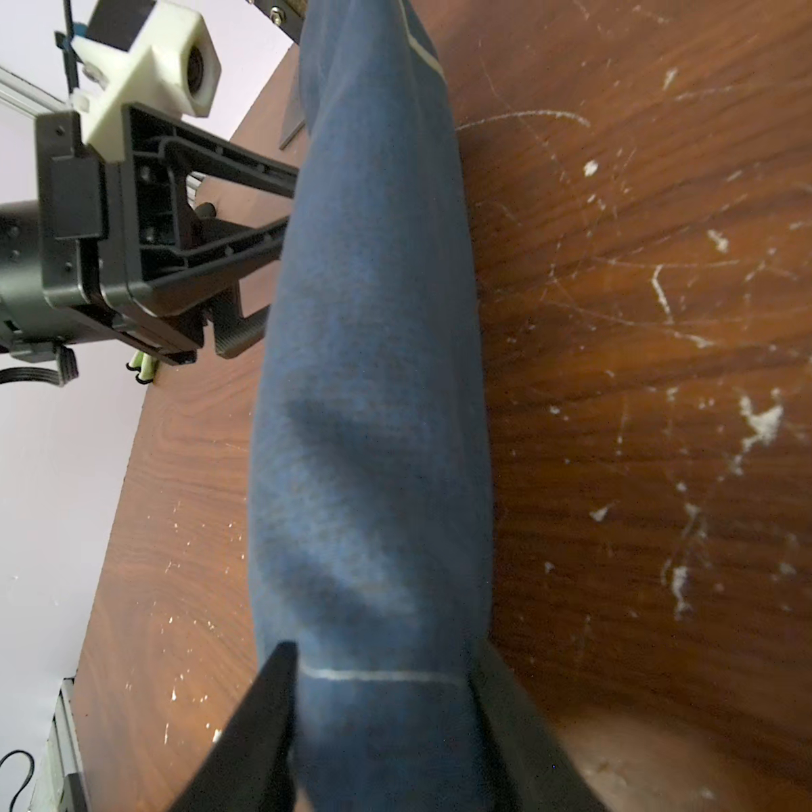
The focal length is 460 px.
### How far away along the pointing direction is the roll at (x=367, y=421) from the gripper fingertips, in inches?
Approximately 1.0 in.

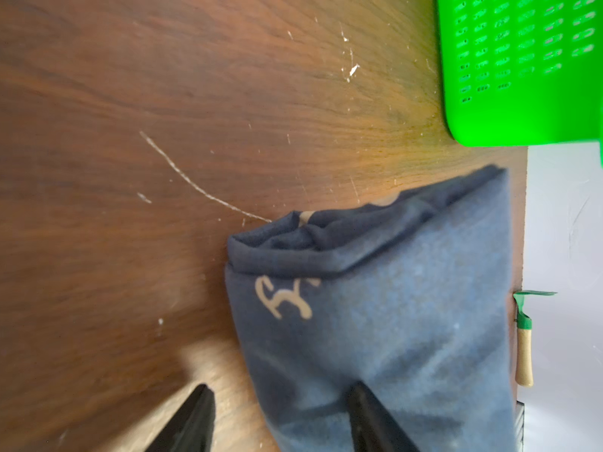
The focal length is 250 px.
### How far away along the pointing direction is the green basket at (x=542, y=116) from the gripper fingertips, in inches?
Approximately 5.4 in.

